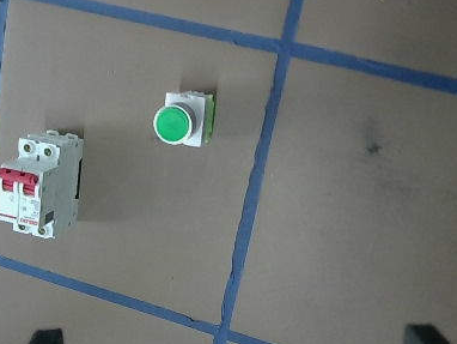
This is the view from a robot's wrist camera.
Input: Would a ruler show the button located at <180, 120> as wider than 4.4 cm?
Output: No.
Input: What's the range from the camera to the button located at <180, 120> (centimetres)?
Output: 37.7 cm.
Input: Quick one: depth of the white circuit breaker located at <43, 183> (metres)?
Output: 0.411 m.
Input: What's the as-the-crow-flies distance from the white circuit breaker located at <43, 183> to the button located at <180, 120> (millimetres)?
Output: 117 mm.
